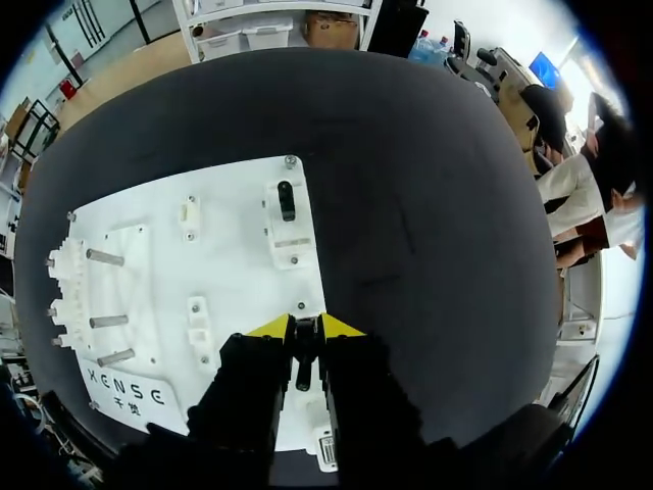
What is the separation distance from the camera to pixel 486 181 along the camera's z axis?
207 mm

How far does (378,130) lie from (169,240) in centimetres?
22.4

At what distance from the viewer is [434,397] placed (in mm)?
143

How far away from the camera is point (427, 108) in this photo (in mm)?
224

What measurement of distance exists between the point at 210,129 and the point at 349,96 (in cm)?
15.8

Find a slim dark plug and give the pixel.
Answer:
(303, 359)

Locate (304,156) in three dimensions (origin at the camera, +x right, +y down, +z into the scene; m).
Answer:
(-0.009, -0.073, 0.183)

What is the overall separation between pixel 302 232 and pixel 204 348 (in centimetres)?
11.3

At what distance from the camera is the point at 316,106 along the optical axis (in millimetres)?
200

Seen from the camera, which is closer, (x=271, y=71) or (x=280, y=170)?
(x=280, y=170)

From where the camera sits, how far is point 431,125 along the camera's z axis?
0.707 ft

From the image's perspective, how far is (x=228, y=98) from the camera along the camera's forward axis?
19.4 cm

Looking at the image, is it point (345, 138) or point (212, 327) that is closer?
point (212, 327)

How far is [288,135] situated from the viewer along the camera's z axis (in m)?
0.187

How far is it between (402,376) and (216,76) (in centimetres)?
39.5

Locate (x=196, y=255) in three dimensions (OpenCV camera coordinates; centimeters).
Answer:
(-9.0, 1.3, 14.7)

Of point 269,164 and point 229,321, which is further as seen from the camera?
point 269,164

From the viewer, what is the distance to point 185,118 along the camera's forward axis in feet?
0.599
